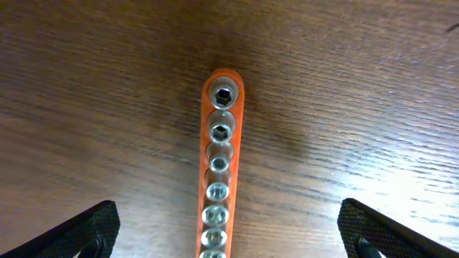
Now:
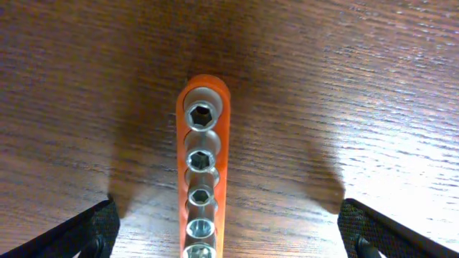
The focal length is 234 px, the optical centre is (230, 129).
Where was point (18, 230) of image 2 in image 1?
[62, 197]
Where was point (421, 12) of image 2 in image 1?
[399, 21]
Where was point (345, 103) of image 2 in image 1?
[338, 94]
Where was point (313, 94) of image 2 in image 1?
[312, 85]
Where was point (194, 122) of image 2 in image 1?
[217, 101]
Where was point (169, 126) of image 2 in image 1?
[194, 110]
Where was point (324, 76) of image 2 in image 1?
[321, 71]
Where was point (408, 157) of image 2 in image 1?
[393, 142]
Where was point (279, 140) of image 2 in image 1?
[283, 124]
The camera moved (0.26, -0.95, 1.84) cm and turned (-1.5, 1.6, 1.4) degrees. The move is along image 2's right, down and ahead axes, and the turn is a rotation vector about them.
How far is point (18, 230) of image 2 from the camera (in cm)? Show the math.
In image 1: (62, 197)
Lens distortion: small
Without the rotation = (62, 197) rotated by (1.5, -1.6, -1.4) degrees = (55, 196)
Shift in x = 55 − 18 = 37 px
Pixels from centre = 55 − 230 = -175 px
Depth = (focal length × move right − pixels from centre × move ahead) ÷ shift = (234 × 0.26 − (-175) × 1.84) ÷ 37 = (60.84 − (-322)) ÷ 37 = 382.84 ÷ 37 = 10.3 cm
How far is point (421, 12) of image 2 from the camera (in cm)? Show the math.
In image 1: (399, 21)
Lens distortion: small
Without the rotation = (399, 21) rotated by (1.5, -1.6, -1.4) degrees = (389, 12)
Shift in x = 389 − 421 = -32 px
Pixels from centre = 389 − 230 = 159 px
Depth = (focal length × move right − pixels from centre × move ahead) ÷ shift = (234 × 0.26 − 159 × 1.84) ÷ (-32) = (60.84 − 292.56) ÷ (-32) = -231.72 ÷ (-32) = 7.2 cm
